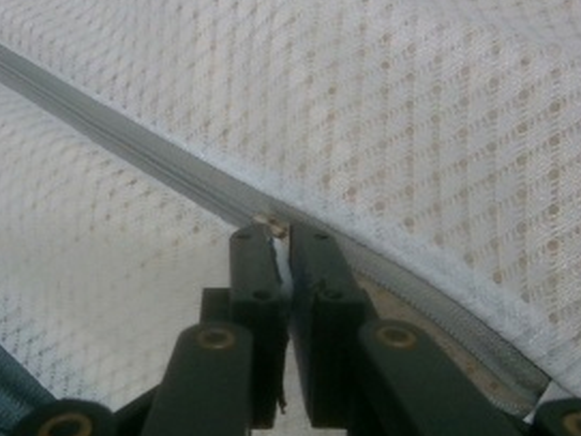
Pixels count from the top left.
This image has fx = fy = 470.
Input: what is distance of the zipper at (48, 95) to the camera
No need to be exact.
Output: 19 cm
